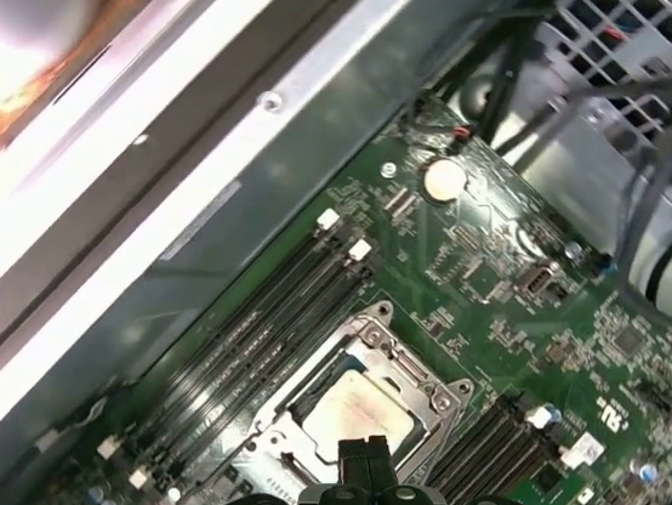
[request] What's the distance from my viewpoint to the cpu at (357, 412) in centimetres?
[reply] 22.7
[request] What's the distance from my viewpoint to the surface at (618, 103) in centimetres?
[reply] 24.5
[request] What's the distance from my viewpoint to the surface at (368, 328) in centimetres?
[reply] 23.3
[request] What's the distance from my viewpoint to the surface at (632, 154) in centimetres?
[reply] 25.6
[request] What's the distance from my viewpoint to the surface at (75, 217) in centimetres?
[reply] 8.9
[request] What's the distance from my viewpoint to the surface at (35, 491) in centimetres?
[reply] 22.3
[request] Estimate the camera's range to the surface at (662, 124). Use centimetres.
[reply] 23.3
